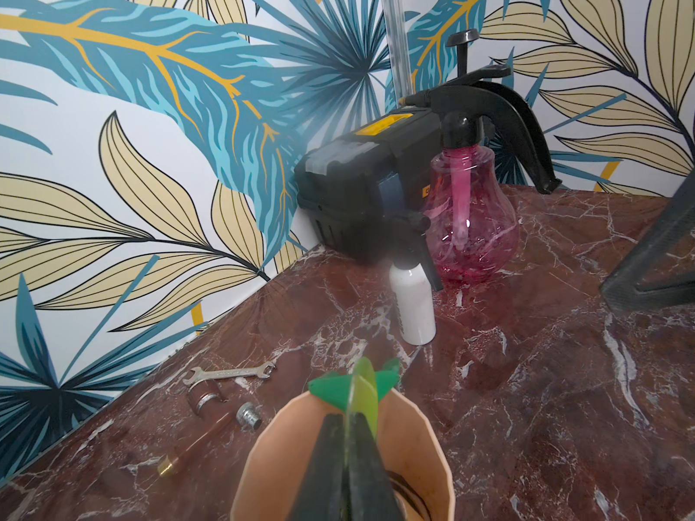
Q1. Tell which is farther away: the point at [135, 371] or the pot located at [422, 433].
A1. point at [135, 371]

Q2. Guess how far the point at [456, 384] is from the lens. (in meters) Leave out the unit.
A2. 0.339

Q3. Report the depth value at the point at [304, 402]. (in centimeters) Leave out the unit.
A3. 23.4

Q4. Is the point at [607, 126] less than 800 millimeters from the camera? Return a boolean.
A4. True

